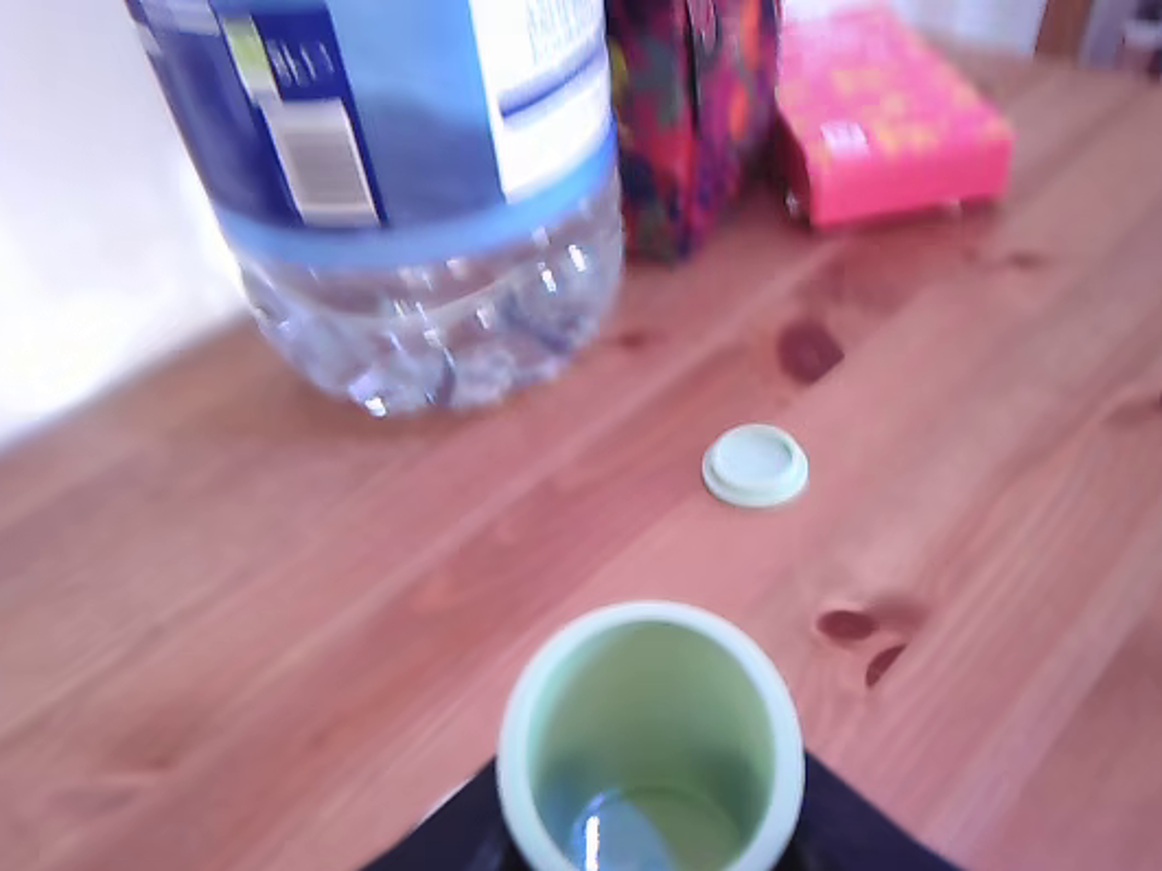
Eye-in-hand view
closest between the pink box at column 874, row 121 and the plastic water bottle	the plastic water bottle
